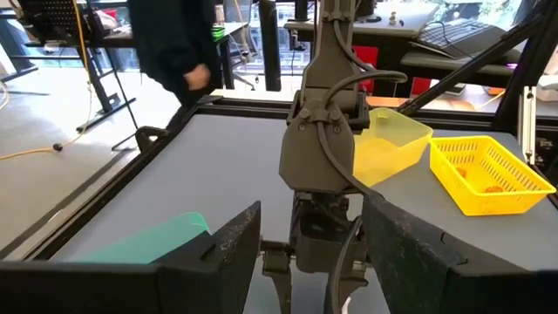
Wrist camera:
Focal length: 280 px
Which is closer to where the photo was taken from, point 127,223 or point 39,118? point 127,223
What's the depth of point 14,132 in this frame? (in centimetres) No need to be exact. 254
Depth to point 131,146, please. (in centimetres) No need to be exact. 224
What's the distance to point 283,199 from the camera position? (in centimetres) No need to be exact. 47
